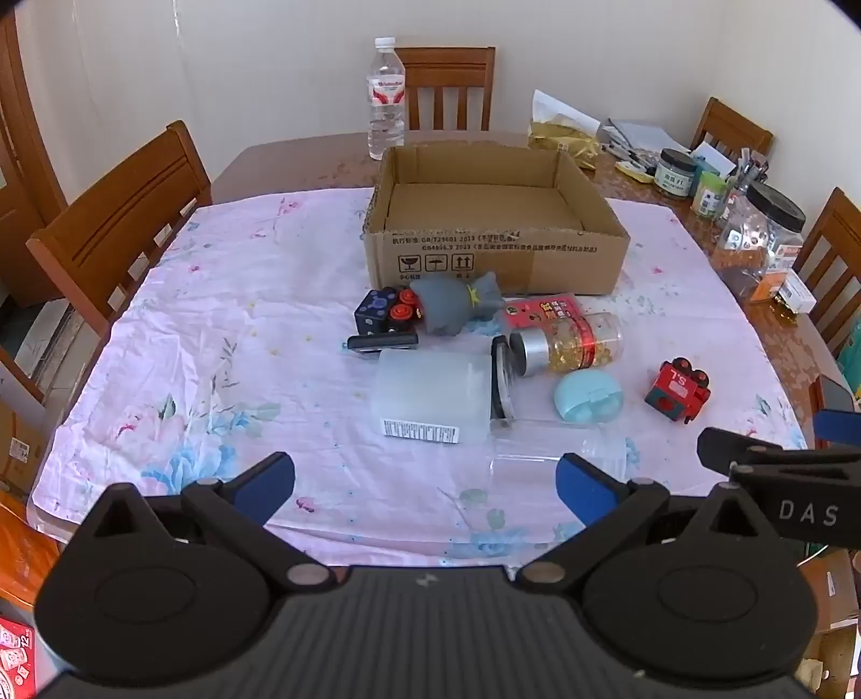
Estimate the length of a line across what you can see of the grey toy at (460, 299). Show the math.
Real size ≈ 6.9 cm
Edges: (422, 312), (498, 287)
Size in pixels = √((498 − 422)² + (312 − 287)²) = 80 px
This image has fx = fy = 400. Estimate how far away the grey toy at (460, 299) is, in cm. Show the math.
Depth = focal length × real size / size in pixels = 400 × 6.9 / 80 = 34.5 cm
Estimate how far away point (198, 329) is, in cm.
36.2
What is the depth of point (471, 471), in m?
0.275
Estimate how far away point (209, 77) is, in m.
1.035
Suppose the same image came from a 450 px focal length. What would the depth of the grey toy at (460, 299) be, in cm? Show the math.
Depth = focal length × real size / size in pixels = 450 × 6.9 / 80 = 38.8 cm
